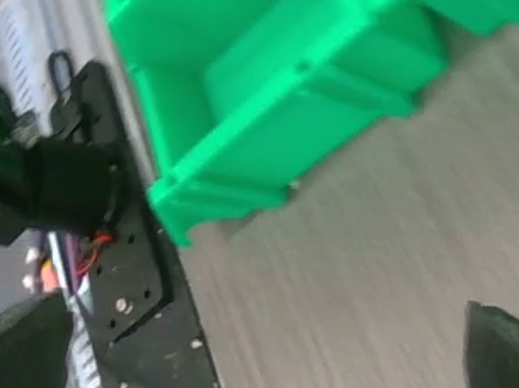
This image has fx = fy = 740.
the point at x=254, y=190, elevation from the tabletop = 19 mm.
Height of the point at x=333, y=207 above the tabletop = 0 mm.
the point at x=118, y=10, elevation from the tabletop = 72 mm.
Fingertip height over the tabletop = 181 mm.
